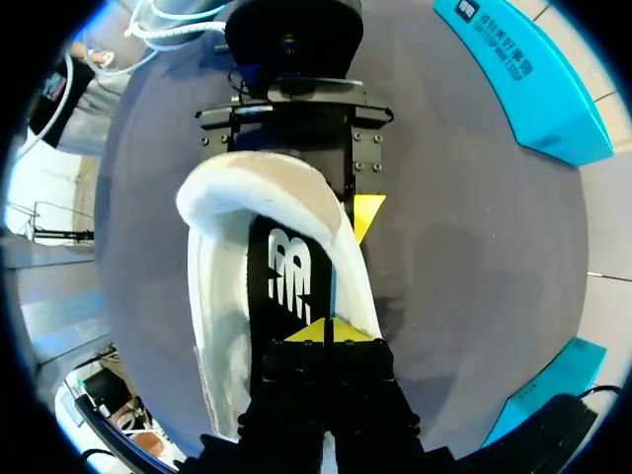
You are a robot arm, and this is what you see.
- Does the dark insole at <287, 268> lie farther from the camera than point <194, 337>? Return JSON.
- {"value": false}
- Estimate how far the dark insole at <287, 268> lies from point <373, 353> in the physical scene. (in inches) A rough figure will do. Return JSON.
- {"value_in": 3}
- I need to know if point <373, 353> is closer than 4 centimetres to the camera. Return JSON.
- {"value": false}
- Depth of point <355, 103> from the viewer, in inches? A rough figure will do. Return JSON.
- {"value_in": 4}
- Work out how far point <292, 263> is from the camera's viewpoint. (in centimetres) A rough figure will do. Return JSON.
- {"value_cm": 12}
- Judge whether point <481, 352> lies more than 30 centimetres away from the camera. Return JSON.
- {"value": false}
